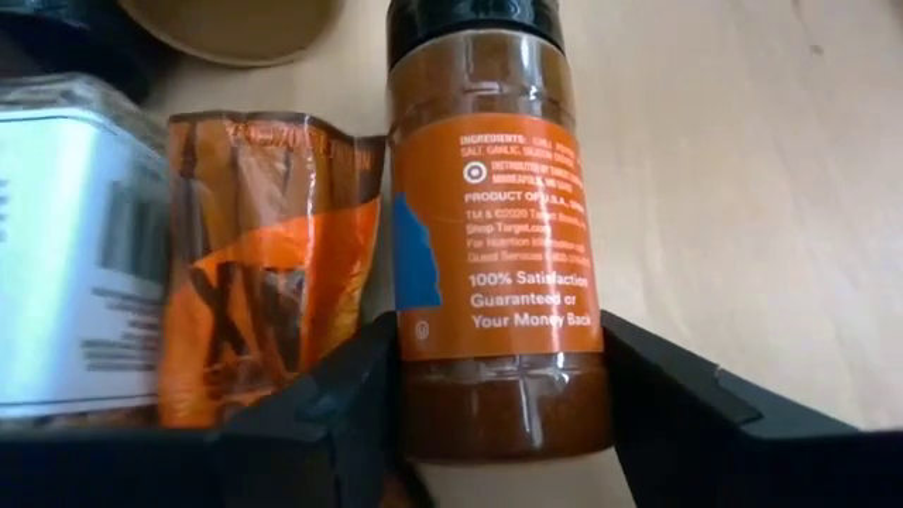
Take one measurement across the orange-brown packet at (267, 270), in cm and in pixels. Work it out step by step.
True size ≈ 4.5 cm
Edge pixels: (171, 267), (367, 274)
Size in pixels = √((367 − 171)² + (274 − 267)²) = 196 px
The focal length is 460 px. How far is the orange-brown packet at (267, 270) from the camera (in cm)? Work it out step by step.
Depth = focal length × true size / size in pixels = 460 × 4.5 / 196 = 10.6 cm
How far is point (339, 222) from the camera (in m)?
0.105
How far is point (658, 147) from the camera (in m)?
0.135
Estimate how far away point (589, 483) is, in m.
0.114
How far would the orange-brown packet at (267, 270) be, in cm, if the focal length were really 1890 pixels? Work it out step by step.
Depth = focal length × true size / size in pixels = 1890 × 4.5 / 196 = 43.4 cm
